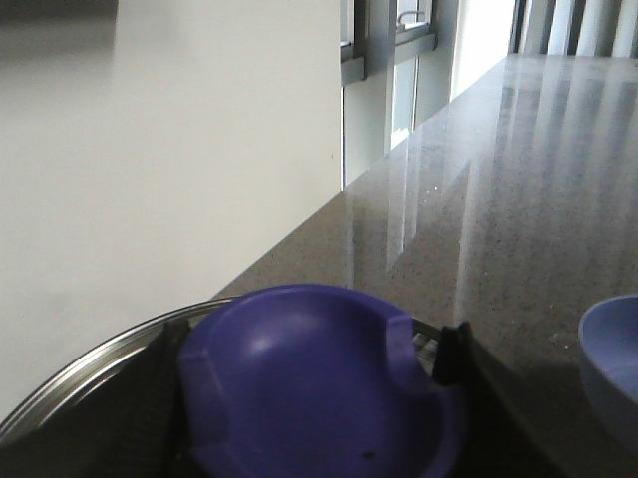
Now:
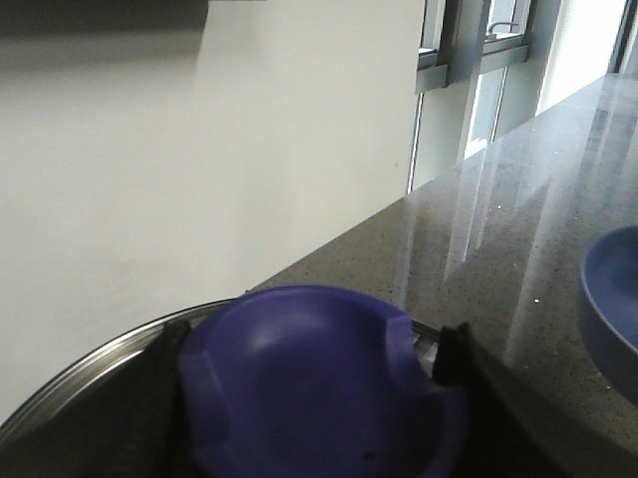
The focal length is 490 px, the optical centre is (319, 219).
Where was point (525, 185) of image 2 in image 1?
[453, 165]
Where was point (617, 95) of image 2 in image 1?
[520, 72]
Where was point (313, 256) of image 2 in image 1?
[262, 261]
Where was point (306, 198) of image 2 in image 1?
[247, 202]
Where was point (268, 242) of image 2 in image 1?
[213, 253]
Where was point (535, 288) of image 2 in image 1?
[483, 261]
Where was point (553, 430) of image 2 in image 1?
on the gripper
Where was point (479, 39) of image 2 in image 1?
[391, 29]
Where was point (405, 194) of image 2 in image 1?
[343, 187]
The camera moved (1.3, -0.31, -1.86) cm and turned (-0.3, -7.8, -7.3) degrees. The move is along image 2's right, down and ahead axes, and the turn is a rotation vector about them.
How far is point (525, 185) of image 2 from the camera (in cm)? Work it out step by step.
In image 1: (453, 165)
Lens distortion: small
Corrected for the turn = (453, 165) rotated by (0.3, 7.8, 7.3) degrees = (534, 182)
Shift in x = 534 − 525 = 9 px, too small to triangulate
Depth by eye ≈ 83.4 cm
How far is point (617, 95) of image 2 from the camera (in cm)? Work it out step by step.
In image 1: (520, 72)
Lens distortion: small
Corrected for the turn = (520, 72) rotated by (0.3, 7.8, 7.3) degrees = (622, 92)
Shift in x = 622 − 617 = 5 px, too small to triangulate
Depth by eye ≈ 153.1 cm
